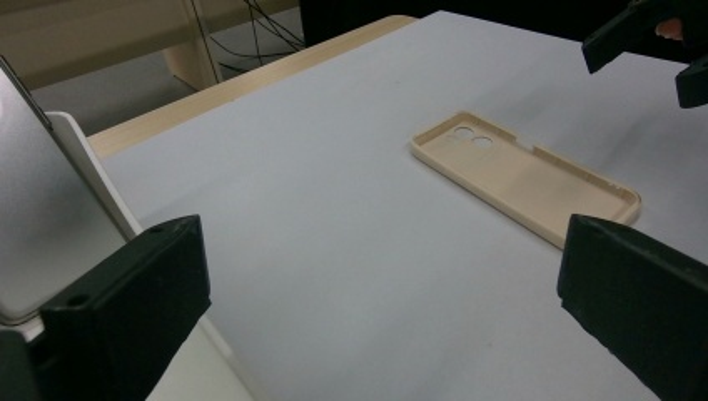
Prompt: Pick the farther one: the case seen at column 525, row 176 or the spot at pixel column 576, row 371. Reply in plain English.
Response: That's the case seen at column 525, row 176.

Prompt: Pick the farther one: the spot at pixel column 643, row 226 or the spot at pixel column 423, row 378. Reply in plain English.
Response: That's the spot at pixel column 643, row 226.

Prompt: Pick the farther one: the spot at pixel column 328, row 124 or the spot at pixel column 421, row 355. Reply in plain English.
Response: That's the spot at pixel column 328, row 124.

Prompt: I want to know how far the spot at pixel column 384, row 306 is from the camera. In inches, please. Round it. Reply in plain English.
Response: Close to 9 inches.

Prompt: How much distance separates the camera from the spot at pixel column 37, row 154? In inches, please. Round it. Reply in plain English.
Response: Estimated at 8 inches.

